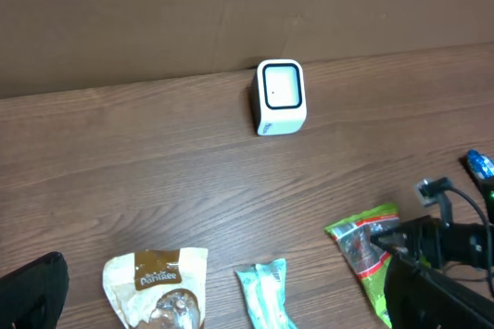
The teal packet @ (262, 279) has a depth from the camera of 486 millimeters.
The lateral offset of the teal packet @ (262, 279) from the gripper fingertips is 64 millimeters right.
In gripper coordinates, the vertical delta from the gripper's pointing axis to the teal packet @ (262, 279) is 311 millimeters down.
